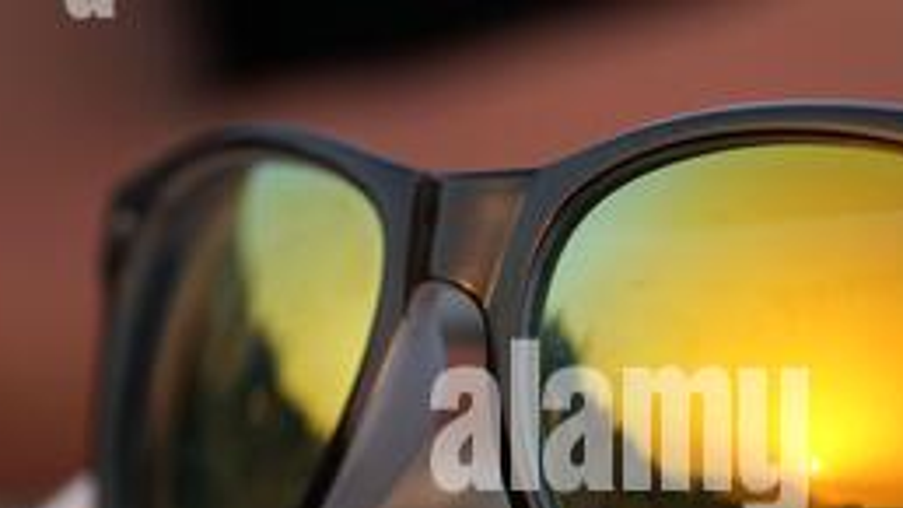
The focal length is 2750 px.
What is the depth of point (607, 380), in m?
0.254
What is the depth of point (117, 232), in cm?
32.6
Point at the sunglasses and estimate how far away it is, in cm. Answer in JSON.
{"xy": [691, 282], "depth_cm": 25.1}
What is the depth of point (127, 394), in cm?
32.2
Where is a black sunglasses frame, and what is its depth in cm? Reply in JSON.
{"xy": [516, 261], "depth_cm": 25.5}
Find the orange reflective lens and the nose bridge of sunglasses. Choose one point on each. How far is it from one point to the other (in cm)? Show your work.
Orange reflective lens: pixel (876, 387), depth ≈ 24.1 cm
Nose bridge of sunglasses: pixel (474, 225), depth ≈ 26.0 cm
Gap across the image ≈ 4.0 cm
Depth gap = 26.0 - 24.1 = 1.9 cm
Distance = √(gap across the image² + depth gap²) = √(4.0² + 1.9²) = 4.4 cm
